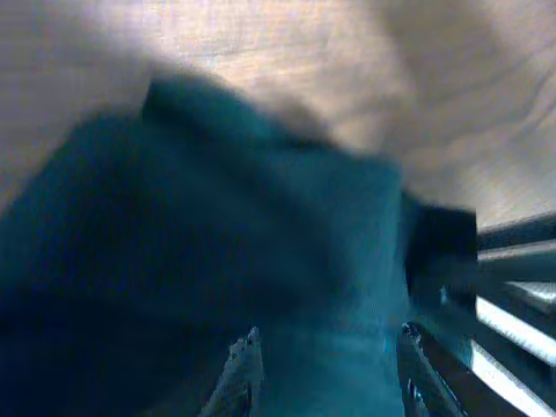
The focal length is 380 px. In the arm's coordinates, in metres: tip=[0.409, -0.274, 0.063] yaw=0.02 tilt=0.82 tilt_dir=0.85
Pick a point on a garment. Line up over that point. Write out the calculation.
Garment: pixel (213, 255)
Going straight down, the gripper lands at: (231, 310)
Error right in the picture ≈ -0.009 m
Error up in the picture ≈ 0.021 m
Picture right, in the arm's axes = (cos(yaw), sin(yaw)) = (cos(0.02), sin(0.02)) = (1.000, 0.020)
Picture up, in the arm's axes = (-sin(yaw), cos(yaw)) = (-0.020, 1.000)
Move = error right * picture right + error up * picture up = -0.009 * (1.000, 0.020) + 0.021 * (-0.020, 1.000) = (-0.009, 0.021) m
Target = tip + move = (0.409, -0.274) + (-0.009, 0.021) = (0.400, -0.253) m
Distance to move = sqrt((-0.009)^2 + 0.021^2) = 0.023 m
Lined up before moving (within 0.02 m)? 0.023 >= 0.02, so no
